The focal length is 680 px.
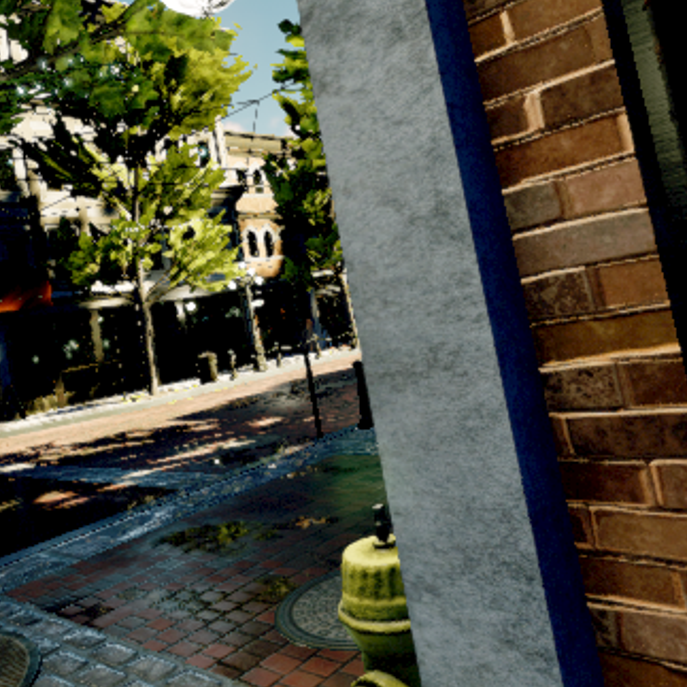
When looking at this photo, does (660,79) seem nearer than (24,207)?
Yes

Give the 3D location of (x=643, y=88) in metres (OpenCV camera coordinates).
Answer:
(0.57, -0.49, 1.29)

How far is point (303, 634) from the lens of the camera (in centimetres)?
357

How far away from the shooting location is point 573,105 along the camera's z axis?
1.25m

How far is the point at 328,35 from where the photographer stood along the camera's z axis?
1371mm

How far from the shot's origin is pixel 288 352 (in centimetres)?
3063

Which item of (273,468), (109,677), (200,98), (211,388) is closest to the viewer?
(109,677)

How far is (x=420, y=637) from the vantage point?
1.47 m

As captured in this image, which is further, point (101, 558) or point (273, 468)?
point (273, 468)

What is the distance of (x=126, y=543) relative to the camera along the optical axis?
18.9 feet

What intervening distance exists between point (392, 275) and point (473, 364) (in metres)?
0.24

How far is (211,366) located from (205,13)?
19.4 m

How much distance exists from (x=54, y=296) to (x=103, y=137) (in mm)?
6164

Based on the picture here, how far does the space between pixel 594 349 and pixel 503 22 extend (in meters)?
0.65

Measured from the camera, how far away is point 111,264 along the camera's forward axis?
18032mm

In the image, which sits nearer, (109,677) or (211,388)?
(109,677)

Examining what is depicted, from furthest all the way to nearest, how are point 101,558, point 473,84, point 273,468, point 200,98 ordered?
point 200,98
point 273,468
point 101,558
point 473,84

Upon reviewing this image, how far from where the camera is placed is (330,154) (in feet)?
4.65

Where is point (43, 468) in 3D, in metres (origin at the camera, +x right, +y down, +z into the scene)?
(-4.87, 1.97, 10.96)

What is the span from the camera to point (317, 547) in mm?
4947

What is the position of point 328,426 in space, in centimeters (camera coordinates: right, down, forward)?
(-27, 119, 1061)

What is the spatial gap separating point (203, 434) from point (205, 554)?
6811 mm

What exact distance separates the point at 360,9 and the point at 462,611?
119 centimetres
